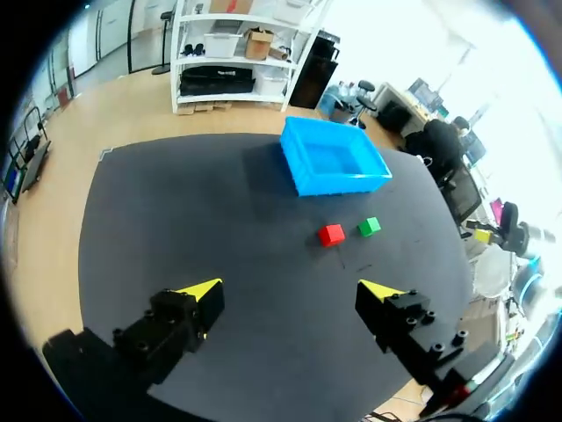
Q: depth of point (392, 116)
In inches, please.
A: approximately 84.6 in
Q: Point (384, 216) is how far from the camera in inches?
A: approximately 16.1 in
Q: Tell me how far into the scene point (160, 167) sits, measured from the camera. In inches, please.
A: approximately 11.3 in
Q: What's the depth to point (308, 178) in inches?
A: approximately 12.1 in
